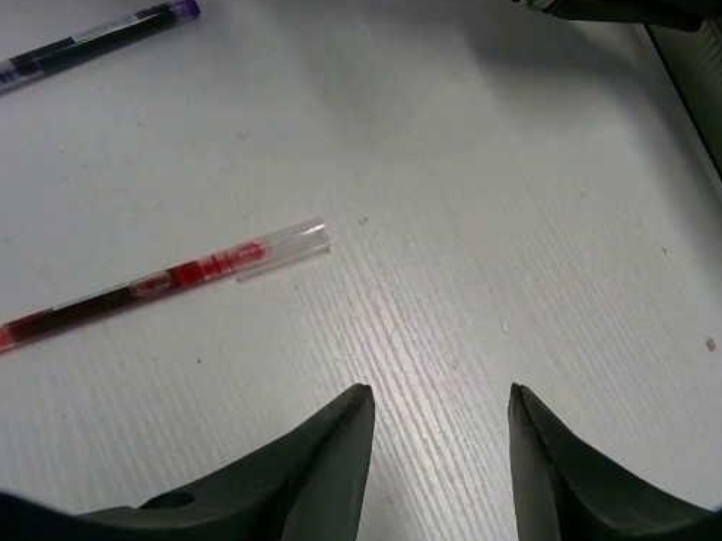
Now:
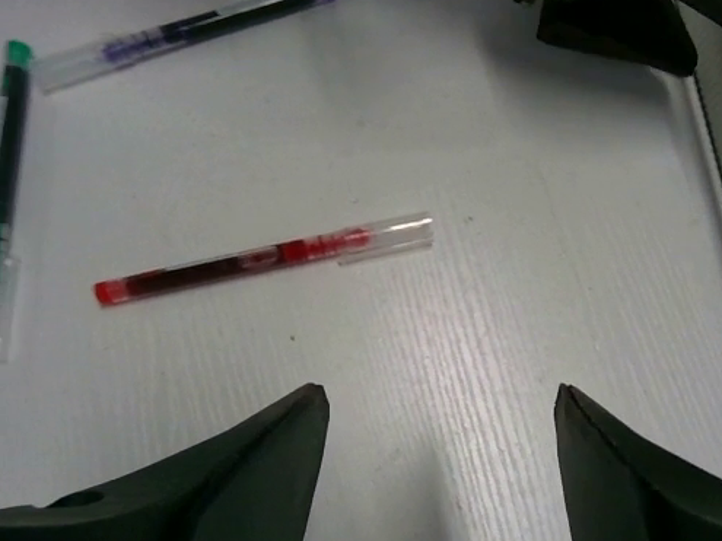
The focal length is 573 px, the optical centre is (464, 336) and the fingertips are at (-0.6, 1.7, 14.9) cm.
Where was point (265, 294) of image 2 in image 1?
[163, 320]
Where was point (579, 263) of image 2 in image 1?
[478, 249]
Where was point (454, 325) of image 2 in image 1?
[362, 326]
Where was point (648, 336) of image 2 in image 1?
[552, 309]
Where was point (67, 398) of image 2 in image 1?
out of view
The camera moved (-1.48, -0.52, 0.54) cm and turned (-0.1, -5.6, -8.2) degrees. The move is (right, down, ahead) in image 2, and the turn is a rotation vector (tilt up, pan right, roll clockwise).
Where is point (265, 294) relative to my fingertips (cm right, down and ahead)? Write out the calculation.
Same point in image 1: (163, 320)
Lens distortion: small
Without the rotation = (163, 320) rotated by (0.1, 5.6, 8.2) degrees = (236, 283)
Disparity in x = 236 - 265 = -29 px
Pixels from centre = 236 - 464 = -228 px
Depth = (focal length * move right - pixels from centre * move ahead) / disparity = (573 * (-1.48) - (-228) * 0.54) / (-29) = (-848.04 - (-123.12)) / (-29) = -724.92 / (-29) = 25.0 cm
Right of the camera = (x - centre x) * depth / focal length = (265 - 464) * 25.0 / 573 = -8.7 cm
Down from the camera = (y - centre y) * depth / focal length = (294 - 336) * 25.0 / 573 = -1.8 cm
Offset = (right, down, depth) - fingertips = (-8.7, -1.8, 25.0) - (-0.6, 1.7, 14.9) = (-8.1, -3.5, 10.1) cm
Between the fingers? no
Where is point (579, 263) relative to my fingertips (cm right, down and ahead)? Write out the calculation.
Same point in image 1: (478, 249)
Lens distortion: small
Without the rotation = (478, 249) rotated by (0.1, 5.6, 8.2) degrees = (547, 254)
Disparity in x = 547 - 579 = -32 px
Pixels from centre = 547 - 464 = 83 px
Depth = (focal length * move right - pixels from centre * move ahead) / disparity = (573 * (-1.48) - 83 * 0.54) / (-32) = (-848.04 - 44.82) / (-32) = -892.86 / (-32) = 27.9 cm
Right of the camera = (x - centre x) * depth / focal length = (579 - 464) * 27.9 / 573 = 5.6 cm
Down from the camera = (y - centre y) * depth / focal length = (263 - 336) * 27.9 / 573 = -3.6 cm
Offset = (right, down, depth) - fingertips = (5.6, -3.6, 27.9) - (-0.6, 1.7, 14.9) = (6.2, -5.3, 13.0) cm
Between the fingers? no
